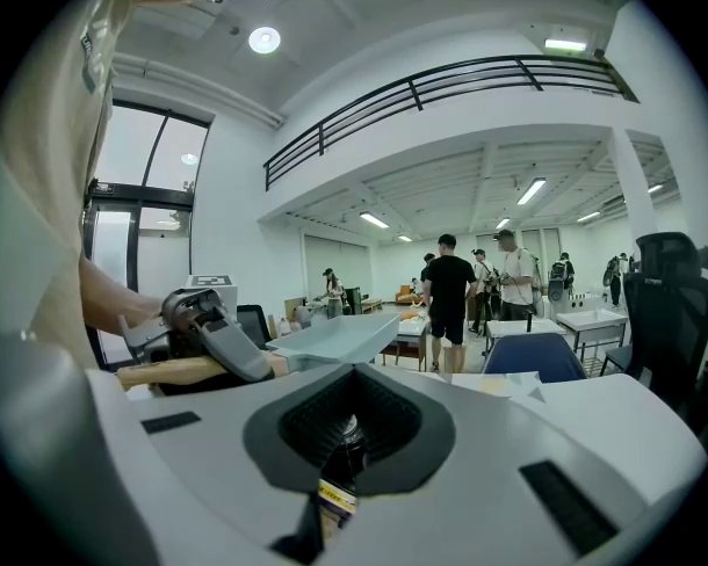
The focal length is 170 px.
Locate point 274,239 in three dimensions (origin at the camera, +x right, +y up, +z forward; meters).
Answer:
(-1.595, 0.870, 3.270)

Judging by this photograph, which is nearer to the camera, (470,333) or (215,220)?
(215,220)

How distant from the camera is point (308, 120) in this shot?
2.423m

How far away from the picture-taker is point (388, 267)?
608.1cm

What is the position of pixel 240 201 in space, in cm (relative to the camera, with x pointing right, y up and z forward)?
(-206.6, 148.5, 268.4)

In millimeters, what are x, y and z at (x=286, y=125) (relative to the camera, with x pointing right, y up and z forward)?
(-1446, 3330, 2799)

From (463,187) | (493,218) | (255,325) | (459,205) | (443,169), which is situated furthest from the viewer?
(493,218)

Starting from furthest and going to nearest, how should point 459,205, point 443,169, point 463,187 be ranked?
point 459,205 > point 463,187 > point 443,169

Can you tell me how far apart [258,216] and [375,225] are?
3057mm

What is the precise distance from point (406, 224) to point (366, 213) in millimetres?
2037

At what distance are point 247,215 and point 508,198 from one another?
17.173 ft

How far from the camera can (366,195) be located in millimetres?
2676

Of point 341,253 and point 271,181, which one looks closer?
point 271,181

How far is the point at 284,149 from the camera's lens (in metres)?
2.596

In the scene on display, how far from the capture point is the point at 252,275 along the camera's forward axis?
289.5 centimetres

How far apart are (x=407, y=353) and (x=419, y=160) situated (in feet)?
7.220

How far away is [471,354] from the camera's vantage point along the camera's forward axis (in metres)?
2.176

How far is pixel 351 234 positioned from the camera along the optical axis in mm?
5303

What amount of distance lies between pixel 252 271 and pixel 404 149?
2.982m

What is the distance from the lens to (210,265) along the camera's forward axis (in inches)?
91.72

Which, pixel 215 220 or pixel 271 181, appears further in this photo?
pixel 271 181

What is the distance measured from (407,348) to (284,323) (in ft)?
6.979

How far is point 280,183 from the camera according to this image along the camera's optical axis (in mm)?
2526
